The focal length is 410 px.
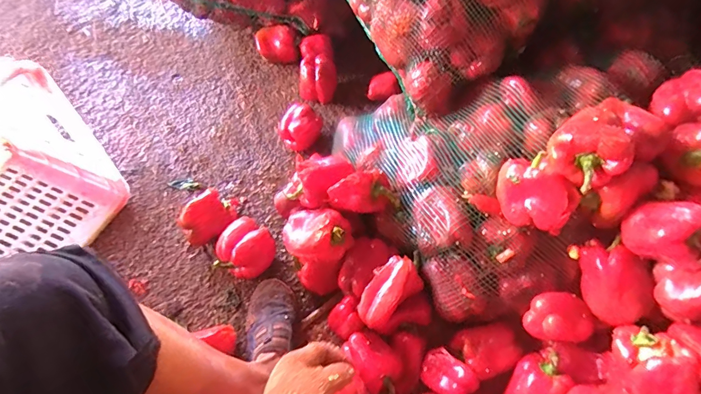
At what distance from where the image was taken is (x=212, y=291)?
0.760 m

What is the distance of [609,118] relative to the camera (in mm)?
568

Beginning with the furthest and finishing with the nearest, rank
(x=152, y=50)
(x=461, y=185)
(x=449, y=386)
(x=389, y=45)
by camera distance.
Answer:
(x=152, y=50), (x=389, y=45), (x=461, y=185), (x=449, y=386)

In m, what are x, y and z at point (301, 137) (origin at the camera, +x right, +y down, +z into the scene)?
(-0.104, -0.127, 0.877)

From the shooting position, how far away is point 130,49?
1066mm

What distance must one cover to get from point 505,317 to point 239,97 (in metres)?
0.749

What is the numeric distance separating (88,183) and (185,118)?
9.62 inches

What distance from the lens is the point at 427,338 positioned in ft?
2.741

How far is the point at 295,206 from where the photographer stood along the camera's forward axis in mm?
761

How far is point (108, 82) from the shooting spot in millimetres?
1001

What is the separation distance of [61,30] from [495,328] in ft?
4.008

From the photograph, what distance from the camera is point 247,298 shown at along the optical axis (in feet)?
2.480

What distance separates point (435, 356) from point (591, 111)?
0.433m

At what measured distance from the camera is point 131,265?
775 millimetres

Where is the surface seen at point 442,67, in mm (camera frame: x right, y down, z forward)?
(163, -228, 728)

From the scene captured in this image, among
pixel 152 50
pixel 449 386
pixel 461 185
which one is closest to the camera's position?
pixel 449 386

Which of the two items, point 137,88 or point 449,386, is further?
point 137,88

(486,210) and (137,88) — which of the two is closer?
(486,210)

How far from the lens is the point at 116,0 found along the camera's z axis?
1.141 metres

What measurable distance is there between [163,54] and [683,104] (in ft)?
3.639

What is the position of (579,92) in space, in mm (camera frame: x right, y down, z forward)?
(404, -184, 727)

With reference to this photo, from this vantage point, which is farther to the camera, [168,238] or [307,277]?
[168,238]

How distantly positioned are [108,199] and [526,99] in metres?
0.807
